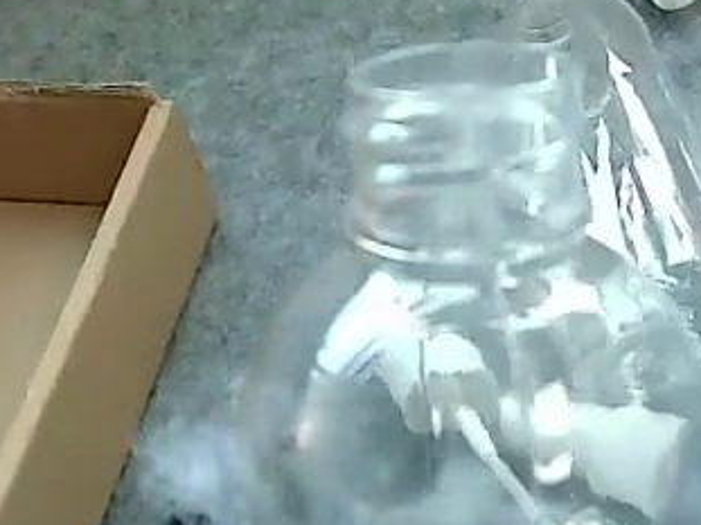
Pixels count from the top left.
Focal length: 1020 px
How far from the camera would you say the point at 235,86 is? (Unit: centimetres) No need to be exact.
The camera is 30 cm from the point at 235,86.

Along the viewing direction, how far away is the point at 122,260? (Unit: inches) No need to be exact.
About 9 in from the camera.

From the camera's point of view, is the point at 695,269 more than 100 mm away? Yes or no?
yes

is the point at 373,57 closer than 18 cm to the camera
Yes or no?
no

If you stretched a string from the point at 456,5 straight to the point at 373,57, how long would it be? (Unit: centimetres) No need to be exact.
About 3 cm, straight-line.

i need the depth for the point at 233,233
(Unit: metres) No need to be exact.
Estimated at 0.27 m.

